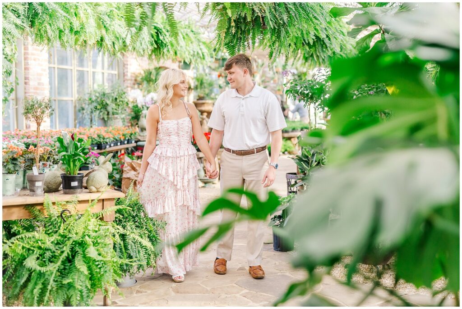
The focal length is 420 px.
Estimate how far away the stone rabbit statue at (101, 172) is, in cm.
274.8
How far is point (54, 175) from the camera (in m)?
2.752
